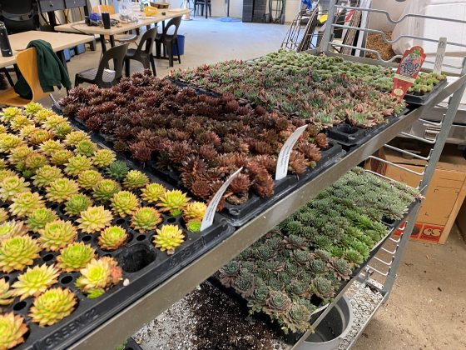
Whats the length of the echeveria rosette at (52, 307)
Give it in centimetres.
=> 5.1 centimetres
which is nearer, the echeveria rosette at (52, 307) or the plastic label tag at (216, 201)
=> The echeveria rosette
